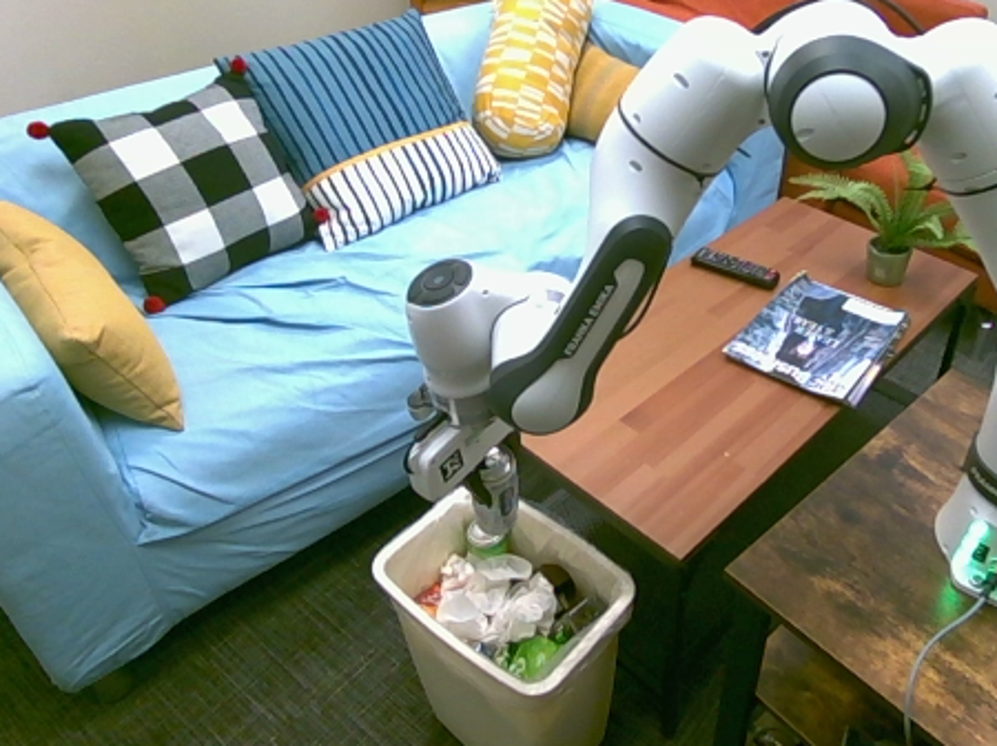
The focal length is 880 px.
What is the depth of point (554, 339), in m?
0.80
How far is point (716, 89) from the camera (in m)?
0.72
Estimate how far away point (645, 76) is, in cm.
76.0
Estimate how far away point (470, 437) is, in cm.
98.5
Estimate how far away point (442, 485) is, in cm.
96.8
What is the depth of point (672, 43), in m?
0.75
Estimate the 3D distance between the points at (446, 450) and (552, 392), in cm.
19.8
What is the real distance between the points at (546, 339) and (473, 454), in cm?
25.0
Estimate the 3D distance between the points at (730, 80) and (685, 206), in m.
0.12
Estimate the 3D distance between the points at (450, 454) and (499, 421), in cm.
7.4
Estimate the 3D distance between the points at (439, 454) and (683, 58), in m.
0.49
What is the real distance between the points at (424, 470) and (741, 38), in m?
0.55
